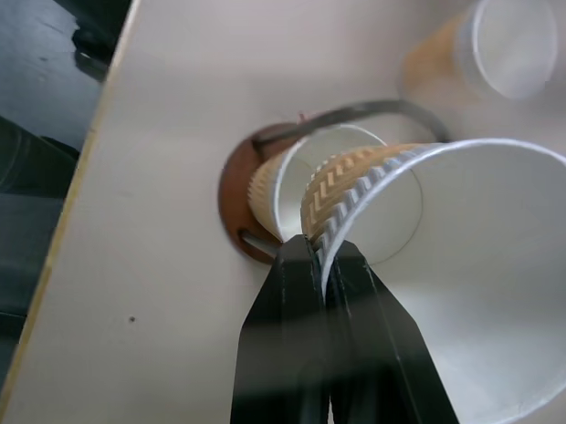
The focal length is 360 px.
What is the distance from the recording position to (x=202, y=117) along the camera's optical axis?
252 mm

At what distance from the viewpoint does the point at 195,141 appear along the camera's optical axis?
0.25m

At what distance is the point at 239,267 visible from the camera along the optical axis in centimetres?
26.7

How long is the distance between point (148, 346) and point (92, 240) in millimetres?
83

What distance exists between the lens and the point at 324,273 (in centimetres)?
7.5

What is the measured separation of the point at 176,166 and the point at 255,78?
0.09 meters

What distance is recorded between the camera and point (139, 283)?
0.24 m

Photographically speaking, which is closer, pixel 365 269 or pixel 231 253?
pixel 365 269

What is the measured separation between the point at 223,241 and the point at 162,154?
74 millimetres

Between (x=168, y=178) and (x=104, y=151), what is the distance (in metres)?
0.04

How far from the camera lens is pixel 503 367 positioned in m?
0.09

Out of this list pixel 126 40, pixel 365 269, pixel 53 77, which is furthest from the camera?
pixel 53 77

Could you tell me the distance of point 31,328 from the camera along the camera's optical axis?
0.23m

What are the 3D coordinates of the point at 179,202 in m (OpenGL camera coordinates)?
(-0.072, 0.006, -0.249)

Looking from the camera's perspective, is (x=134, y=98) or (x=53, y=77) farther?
(x=53, y=77)

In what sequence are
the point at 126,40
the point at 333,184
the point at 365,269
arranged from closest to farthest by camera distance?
the point at 365,269 → the point at 333,184 → the point at 126,40

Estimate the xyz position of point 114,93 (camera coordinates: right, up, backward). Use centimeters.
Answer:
(-11.1, 7.8, -23.3)

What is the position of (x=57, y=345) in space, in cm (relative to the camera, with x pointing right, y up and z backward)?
(-14.8, -8.8, -23.2)

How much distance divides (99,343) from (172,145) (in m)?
0.14

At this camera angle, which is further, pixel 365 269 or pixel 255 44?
pixel 255 44

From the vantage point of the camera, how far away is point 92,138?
23.0cm

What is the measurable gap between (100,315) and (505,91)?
30.1cm

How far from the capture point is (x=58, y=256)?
22.9 centimetres
